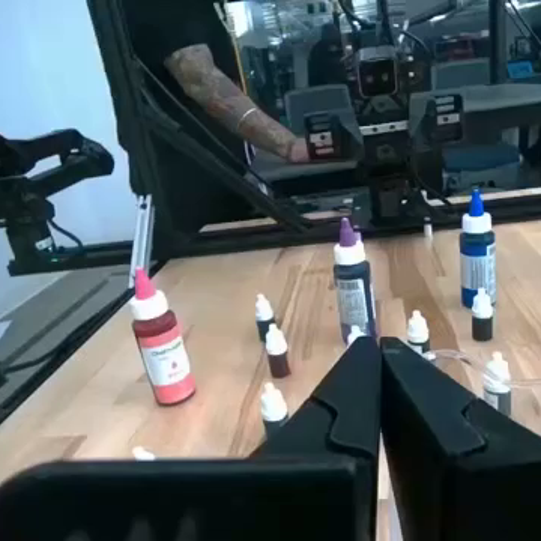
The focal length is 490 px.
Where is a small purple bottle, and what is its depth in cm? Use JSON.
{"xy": [352, 268], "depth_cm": 43.9}
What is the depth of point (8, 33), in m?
2.725
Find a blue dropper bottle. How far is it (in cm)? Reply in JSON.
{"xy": [475, 220], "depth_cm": 47.5}
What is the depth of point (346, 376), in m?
0.084
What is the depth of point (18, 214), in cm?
77.7
